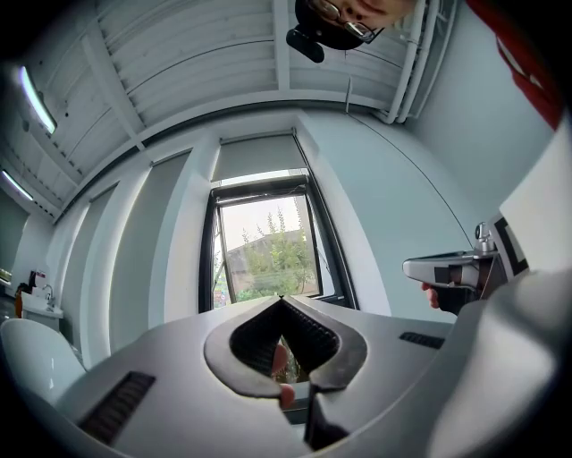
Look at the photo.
Input: Is there a pale grey panel in view? Return a boolean.
Output: true
Input: What's the distance to point (202, 266) from the camera position in inches?
Output: 26.3 inches
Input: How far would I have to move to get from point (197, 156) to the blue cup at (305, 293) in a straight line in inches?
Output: no blue cup in this image
Input: Measure point (405, 188) to point (175, 131), straight line. Use inches.
Output: 84.0 inches
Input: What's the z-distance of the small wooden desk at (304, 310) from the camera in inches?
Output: not in the image
